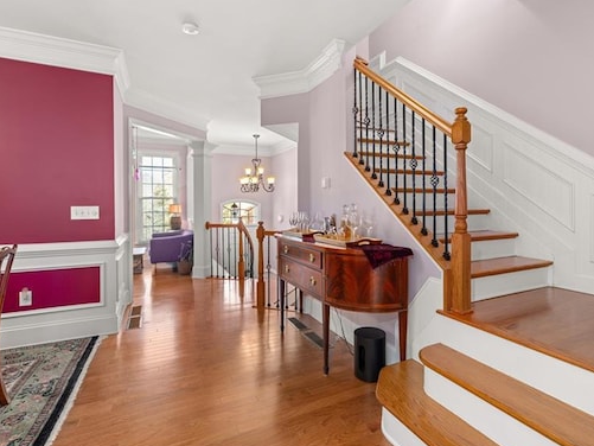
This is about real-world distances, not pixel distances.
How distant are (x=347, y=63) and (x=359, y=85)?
31 centimetres

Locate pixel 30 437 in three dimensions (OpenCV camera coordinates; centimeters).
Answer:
(-144, 116, 196)

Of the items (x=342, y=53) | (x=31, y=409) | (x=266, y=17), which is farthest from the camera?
(x=342, y=53)

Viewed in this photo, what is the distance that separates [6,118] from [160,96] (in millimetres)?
1975

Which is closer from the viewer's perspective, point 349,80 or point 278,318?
point 349,80

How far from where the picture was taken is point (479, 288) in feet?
7.04

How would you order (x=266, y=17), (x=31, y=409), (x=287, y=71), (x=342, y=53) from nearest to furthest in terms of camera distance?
(x=31, y=409)
(x=266, y=17)
(x=342, y=53)
(x=287, y=71)

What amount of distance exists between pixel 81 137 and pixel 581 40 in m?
4.31

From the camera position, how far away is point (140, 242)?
8778mm

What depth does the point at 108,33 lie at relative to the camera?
3021 millimetres

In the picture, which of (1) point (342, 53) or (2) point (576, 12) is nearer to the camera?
(2) point (576, 12)

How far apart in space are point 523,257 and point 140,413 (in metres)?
2.92

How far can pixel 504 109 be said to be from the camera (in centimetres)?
276

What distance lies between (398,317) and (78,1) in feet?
10.9

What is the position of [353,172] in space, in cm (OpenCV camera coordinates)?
(53, -46, 302)

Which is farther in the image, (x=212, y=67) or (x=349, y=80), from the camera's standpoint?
(x=212, y=67)

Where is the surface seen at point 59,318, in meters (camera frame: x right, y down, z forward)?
(-2.23, 0.90, 3.37)

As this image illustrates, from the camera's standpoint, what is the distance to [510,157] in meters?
2.74

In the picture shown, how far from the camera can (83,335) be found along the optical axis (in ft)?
11.2

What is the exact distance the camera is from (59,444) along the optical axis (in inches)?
74.8

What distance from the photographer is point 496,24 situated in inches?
111

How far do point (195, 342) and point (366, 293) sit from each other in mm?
1779

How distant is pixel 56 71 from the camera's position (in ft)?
10.7
